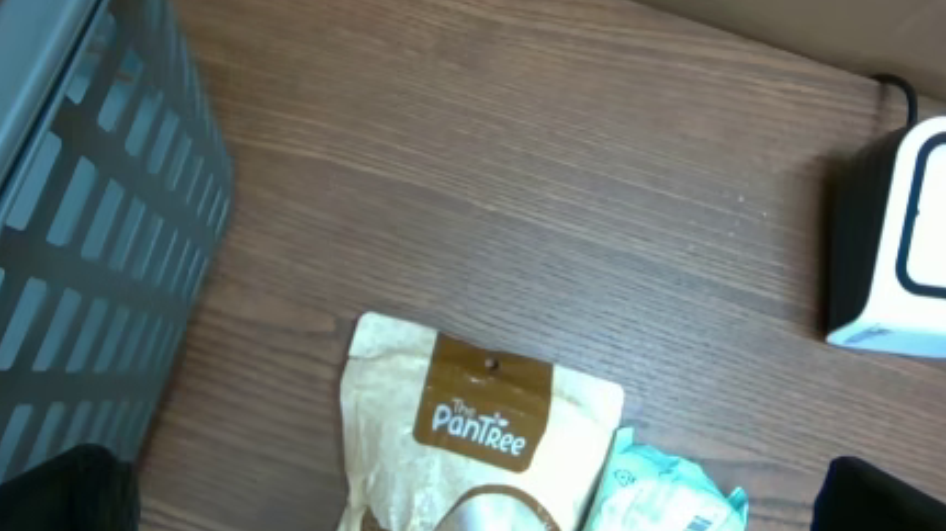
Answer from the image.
Along the gripper's pointing direction, would the PanTree snack bag @ x=473, y=477 lie beyond a 20 in advance? Yes or no?
no
How far should the hand move laterally to line up with the scanner @ x=944, y=244? Reply in plain English.
The left/right gap between the gripper fingers and the scanner @ x=944, y=244 measures 9.5 in to the right.
By how much should the gripper move forward to bring its tips level with the scanner @ x=944, y=244? Reply in plain English.
Along where the gripper points, the separation between its tips and the scanner @ x=944, y=244 is 9.9 in.
